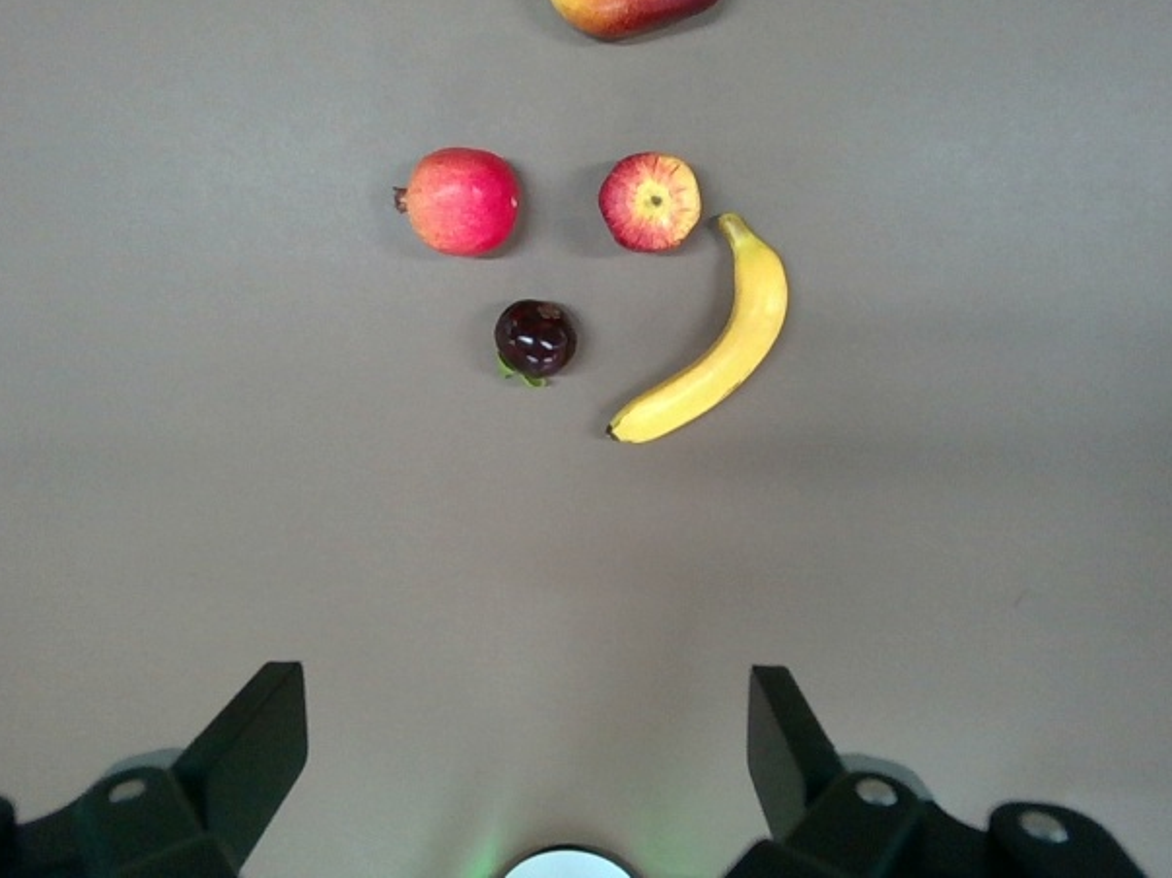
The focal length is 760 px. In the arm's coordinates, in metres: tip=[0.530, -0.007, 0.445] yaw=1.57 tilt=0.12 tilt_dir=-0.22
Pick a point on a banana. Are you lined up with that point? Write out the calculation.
Banana: pixel (722, 344)
Where the gripper would land: (574, 385)
Offset right in the picture ≈ 0.112 m
Offset up in the picture ≈ 0.034 m
Picture right, in the arm's axes = (cos(yaw), sin(yaw)) = (cos(1.57), sin(1.57)) = (0.001, 1.000)
Picture up, in the arm's axes = (-sin(yaw), cos(yaw)) = (-1.000, 0.001)
Move = offset right × picture right + offset up × picture up = 0.112 × (0.001, 1.000) + 0.034 × (-1.000, 0.001) = (-0.034, 0.112) m
Target = tip + move = (0.530, -0.007) + (-0.034, 0.112) = (0.496, 0.105) m
Length of the move = √((-0.034)² + 0.112²) = 0.117 m
Lined up (within 0.02 m)? 0.117 ≥ 0.02, so no
